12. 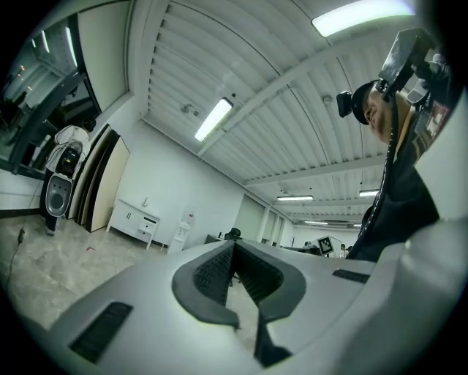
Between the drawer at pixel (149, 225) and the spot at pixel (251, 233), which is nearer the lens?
The drawer at pixel (149, 225)

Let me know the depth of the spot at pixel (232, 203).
4.04 m

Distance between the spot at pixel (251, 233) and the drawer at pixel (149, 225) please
3.86 m

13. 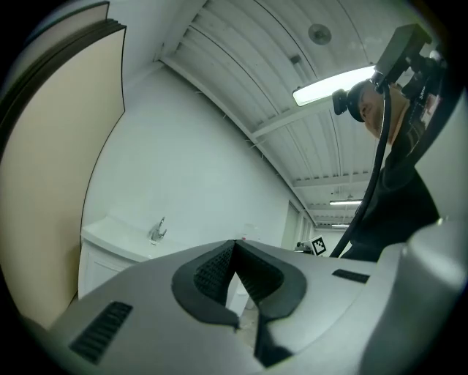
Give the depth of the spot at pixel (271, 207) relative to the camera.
2.48 m

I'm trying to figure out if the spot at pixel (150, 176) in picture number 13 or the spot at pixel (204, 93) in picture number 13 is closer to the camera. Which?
The spot at pixel (150, 176) in picture number 13

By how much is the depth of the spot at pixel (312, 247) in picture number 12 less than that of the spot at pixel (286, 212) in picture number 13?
2.68 m

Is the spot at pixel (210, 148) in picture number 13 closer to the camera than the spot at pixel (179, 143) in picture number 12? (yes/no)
Yes

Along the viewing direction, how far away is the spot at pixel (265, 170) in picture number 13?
2.43 m

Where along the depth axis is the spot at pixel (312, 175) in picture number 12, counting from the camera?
2.27 m

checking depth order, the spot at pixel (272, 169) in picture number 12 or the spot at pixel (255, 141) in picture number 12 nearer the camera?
The spot at pixel (255, 141) in picture number 12

